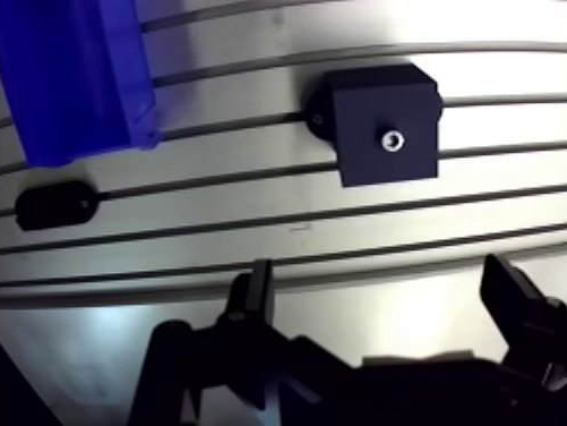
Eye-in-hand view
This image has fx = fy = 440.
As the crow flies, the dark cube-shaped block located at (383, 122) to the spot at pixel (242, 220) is 7 inches.
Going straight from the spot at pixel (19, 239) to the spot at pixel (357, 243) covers 15 inches.
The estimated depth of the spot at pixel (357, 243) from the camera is 17 inches.
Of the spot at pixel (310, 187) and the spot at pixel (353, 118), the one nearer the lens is the spot at pixel (353, 118).
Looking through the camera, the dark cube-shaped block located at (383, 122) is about 12 inches away.
